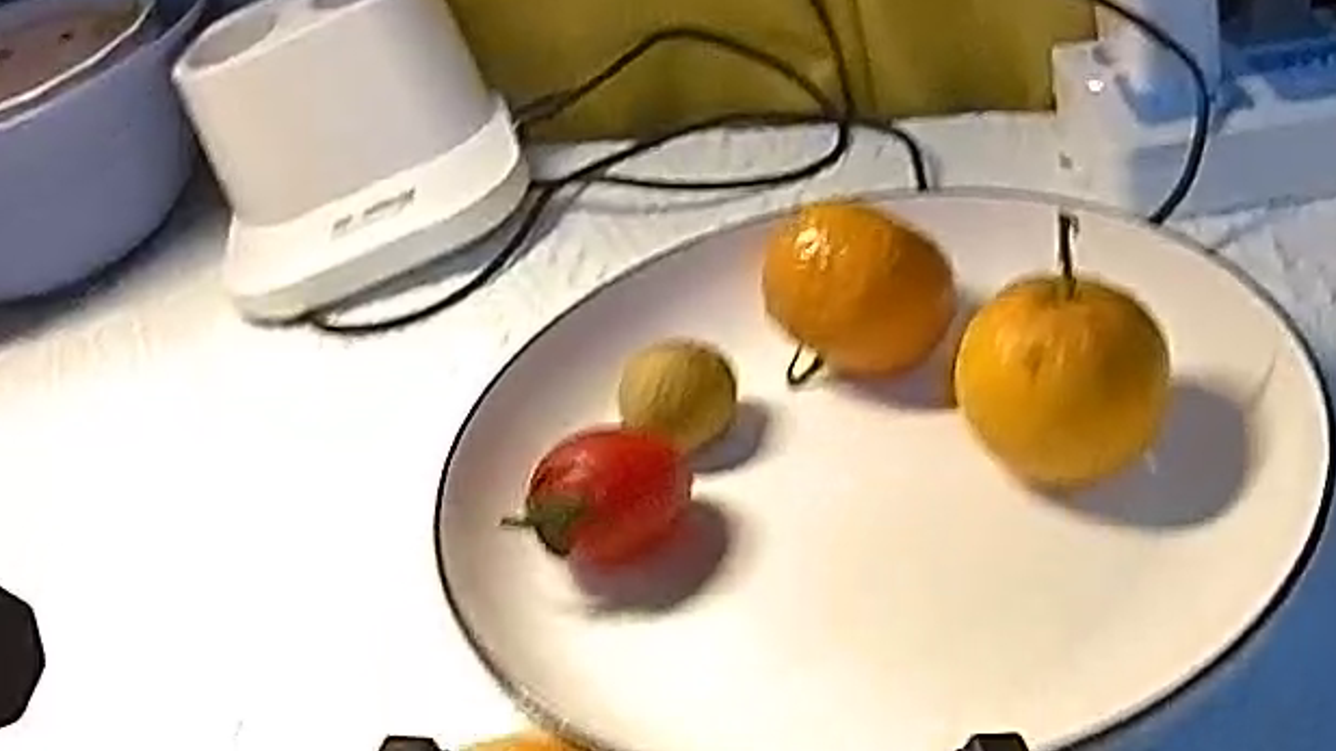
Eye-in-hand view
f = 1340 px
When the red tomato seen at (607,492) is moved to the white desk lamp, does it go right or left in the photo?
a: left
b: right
a
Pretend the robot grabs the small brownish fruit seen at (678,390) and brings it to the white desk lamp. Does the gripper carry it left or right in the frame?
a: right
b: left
b
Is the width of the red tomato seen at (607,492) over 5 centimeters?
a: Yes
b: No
b
